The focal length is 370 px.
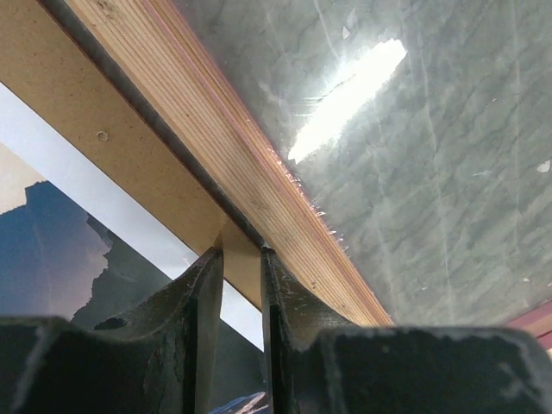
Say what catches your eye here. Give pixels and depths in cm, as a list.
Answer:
- brown backing board (63, 87): 11.0 cm

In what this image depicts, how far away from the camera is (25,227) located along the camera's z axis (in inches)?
5.14

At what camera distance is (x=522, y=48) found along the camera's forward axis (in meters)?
0.137

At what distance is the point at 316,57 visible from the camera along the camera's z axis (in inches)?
4.90

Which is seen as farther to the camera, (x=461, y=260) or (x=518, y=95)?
(x=461, y=260)

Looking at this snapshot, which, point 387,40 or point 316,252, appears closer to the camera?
point 387,40

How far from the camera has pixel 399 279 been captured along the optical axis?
185 mm

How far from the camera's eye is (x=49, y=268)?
0.141 meters

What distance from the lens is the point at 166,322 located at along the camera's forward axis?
73 mm

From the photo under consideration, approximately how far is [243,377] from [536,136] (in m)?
0.176

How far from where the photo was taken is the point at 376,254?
0.174 metres

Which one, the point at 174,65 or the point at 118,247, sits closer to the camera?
the point at 174,65

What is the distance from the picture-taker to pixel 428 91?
0.138 meters

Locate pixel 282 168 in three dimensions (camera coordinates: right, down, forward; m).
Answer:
(0.002, -0.014, 0.141)

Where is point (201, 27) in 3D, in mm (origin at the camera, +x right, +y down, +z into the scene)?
(-23, -55, 113)

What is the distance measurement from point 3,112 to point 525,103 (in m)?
0.185

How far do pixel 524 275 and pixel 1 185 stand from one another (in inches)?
9.53

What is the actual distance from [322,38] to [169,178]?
7.0cm
